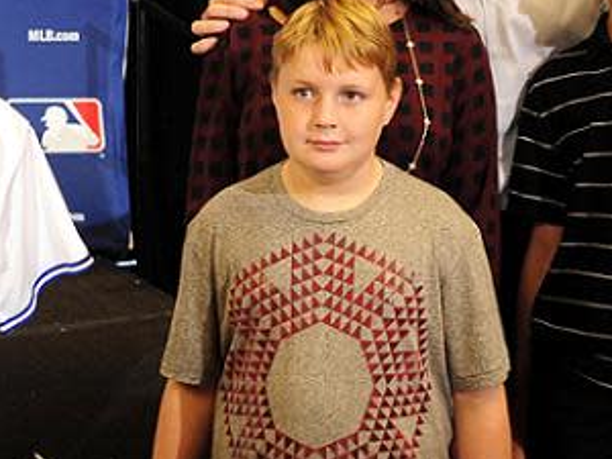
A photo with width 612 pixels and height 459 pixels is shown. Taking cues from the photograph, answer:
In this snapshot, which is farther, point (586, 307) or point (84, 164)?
point (84, 164)

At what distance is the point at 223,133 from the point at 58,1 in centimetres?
218

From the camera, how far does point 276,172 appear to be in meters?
1.33

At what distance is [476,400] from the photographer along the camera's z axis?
4.34ft

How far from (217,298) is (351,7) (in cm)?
40

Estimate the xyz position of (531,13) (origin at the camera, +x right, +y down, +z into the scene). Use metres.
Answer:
(0.40, -0.39, 1.91)

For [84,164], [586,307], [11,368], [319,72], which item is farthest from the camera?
[84,164]

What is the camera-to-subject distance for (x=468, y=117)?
159cm

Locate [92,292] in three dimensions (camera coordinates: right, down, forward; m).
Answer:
(-0.67, 0.20, 3.30)

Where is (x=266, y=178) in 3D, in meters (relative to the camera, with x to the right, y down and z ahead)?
(-0.05, -0.06, 1.33)

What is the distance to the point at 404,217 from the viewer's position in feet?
4.18

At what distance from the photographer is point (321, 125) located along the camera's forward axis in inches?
48.1

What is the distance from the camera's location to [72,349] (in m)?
2.75

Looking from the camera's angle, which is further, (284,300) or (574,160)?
(574,160)

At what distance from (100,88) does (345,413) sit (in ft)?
8.49

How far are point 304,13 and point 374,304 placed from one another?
14.2 inches

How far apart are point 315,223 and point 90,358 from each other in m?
1.58

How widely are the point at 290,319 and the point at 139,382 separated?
1360 mm

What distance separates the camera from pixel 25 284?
158cm

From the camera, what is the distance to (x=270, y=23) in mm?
1542

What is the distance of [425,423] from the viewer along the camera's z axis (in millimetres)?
1285

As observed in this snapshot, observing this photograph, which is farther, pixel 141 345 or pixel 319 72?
pixel 141 345

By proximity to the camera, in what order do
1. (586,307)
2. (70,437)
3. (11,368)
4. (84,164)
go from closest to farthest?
(586,307)
(70,437)
(11,368)
(84,164)
